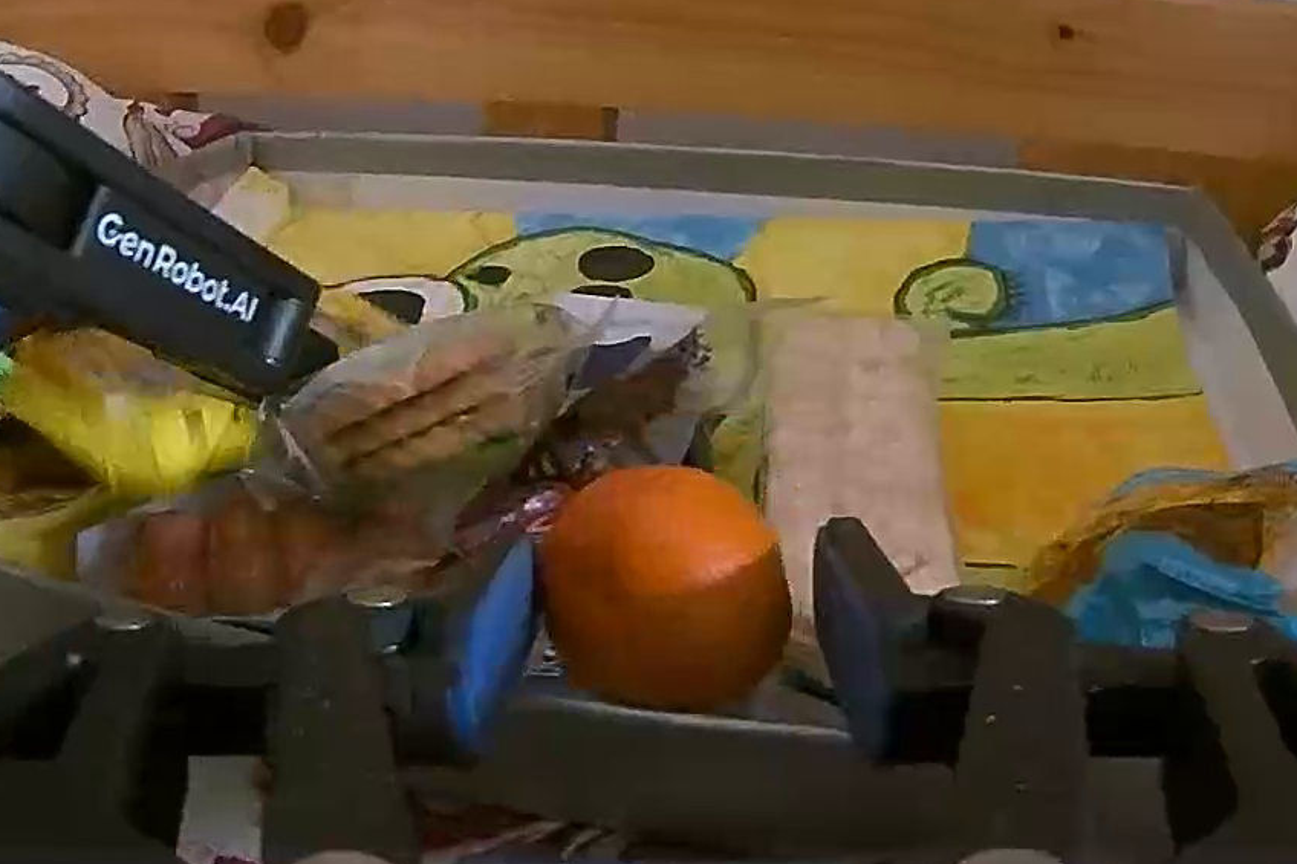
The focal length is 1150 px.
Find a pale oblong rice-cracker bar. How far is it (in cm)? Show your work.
Pixel: (851, 432)
Endpoints: (763, 479), (941, 457)
Apparent size = √((941 − 763)² + (479 − 457)²) = 179 px
Real size ≈ 3.4 cm
Depth = focal length × real size ÷ apparent size = 1150 × 3.4 ÷ 179 = 21.8 cm
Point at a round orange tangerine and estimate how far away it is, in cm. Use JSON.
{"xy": [667, 584], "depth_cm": 13.0}
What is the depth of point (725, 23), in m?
0.380
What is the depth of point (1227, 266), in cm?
30.2
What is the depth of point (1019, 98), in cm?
36.2
